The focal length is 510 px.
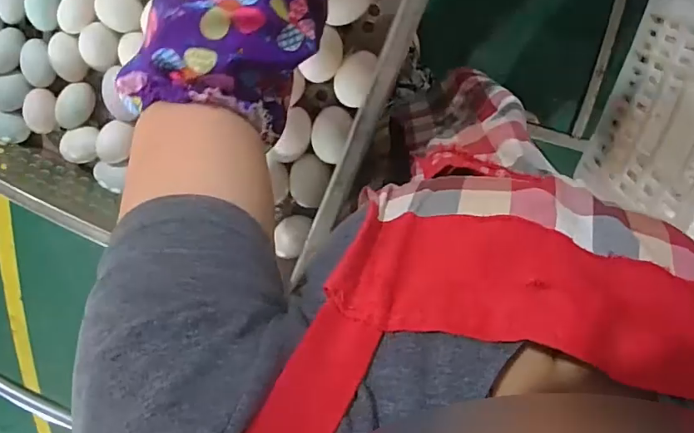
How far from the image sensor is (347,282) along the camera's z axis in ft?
0.732

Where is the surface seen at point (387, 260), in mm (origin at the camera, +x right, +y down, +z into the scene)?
(19, 21, 240)

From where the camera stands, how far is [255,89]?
1.028 ft

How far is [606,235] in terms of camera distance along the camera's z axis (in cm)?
26.3

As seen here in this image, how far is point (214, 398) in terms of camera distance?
165 millimetres

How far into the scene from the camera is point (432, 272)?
0.236m

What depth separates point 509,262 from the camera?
240mm

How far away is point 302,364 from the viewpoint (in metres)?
0.190

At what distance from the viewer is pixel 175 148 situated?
0.260 m

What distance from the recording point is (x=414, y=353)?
0.692 ft
